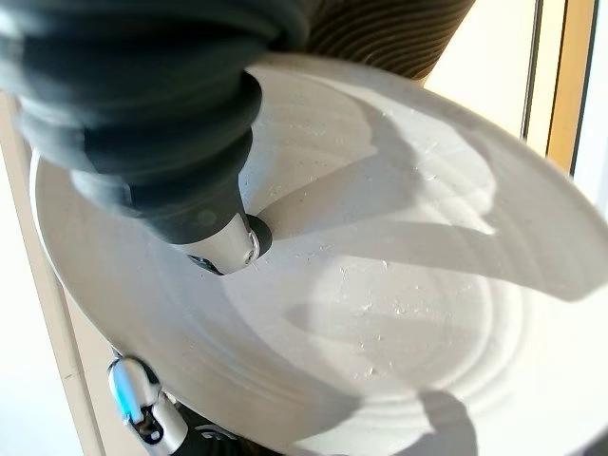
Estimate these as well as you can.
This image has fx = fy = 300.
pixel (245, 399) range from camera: 19.6 centimetres.
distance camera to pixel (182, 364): 17.8 centimetres.
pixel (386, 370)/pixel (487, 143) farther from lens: Pixel (386, 370).
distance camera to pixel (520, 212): 8.2 centimetres.
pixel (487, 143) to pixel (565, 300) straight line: 7.6 centimetres.
